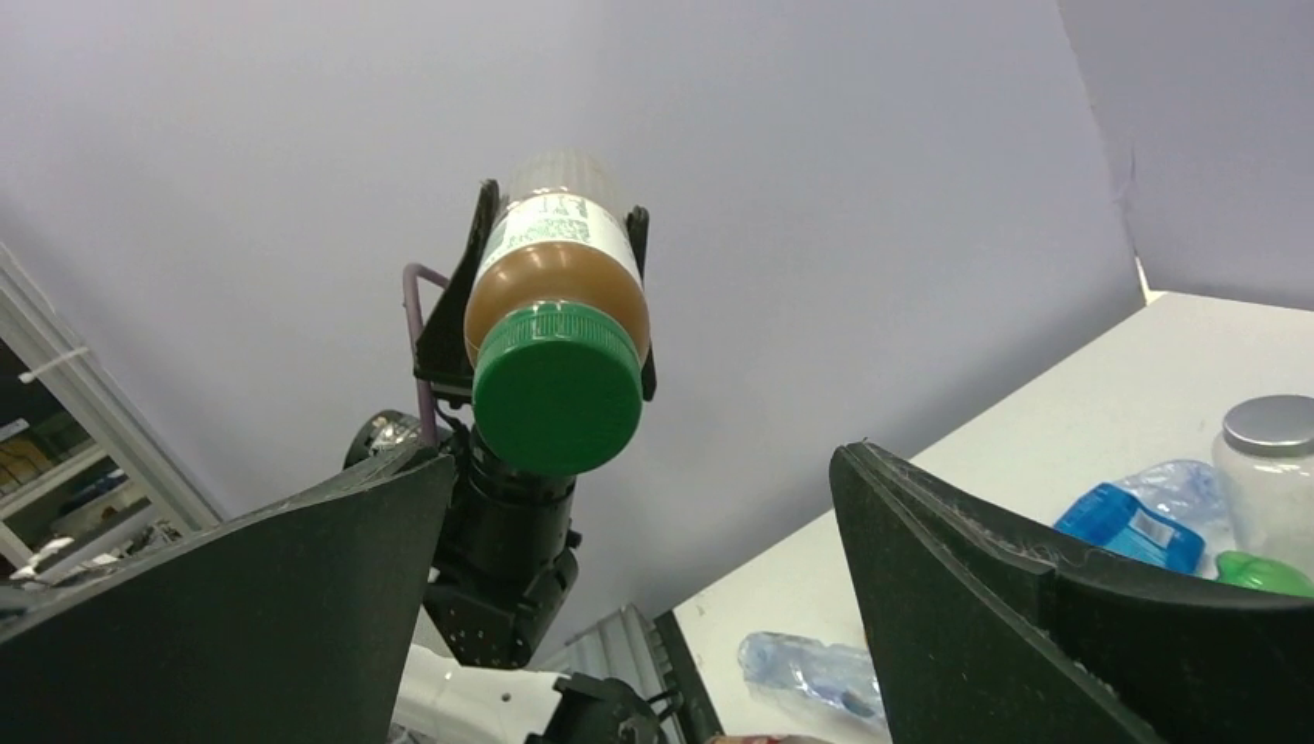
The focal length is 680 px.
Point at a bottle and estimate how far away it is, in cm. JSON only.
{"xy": [558, 306], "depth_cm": 15.8}
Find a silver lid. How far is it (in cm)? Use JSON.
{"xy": [1271, 422], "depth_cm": 41.1}
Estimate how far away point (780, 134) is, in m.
0.693
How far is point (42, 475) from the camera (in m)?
2.333
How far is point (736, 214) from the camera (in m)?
0.703
